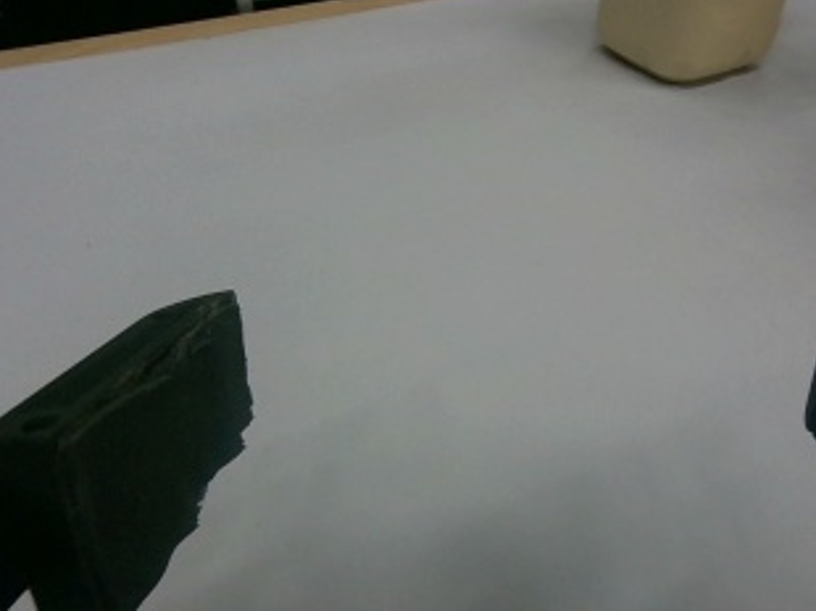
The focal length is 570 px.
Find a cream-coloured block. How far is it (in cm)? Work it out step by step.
Location: (688, 27)
Endpoints: (601, 30), (775, 30)
Size in the image = 775 - 601 = 174 px
Physical size ~ 9.5 cm
Distance = focal length * physical size / size in the image = 570 * 9.5 / 174 = 31.1 cm
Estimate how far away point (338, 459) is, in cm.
15.6
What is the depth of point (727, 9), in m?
0.29
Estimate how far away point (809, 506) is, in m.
0.15
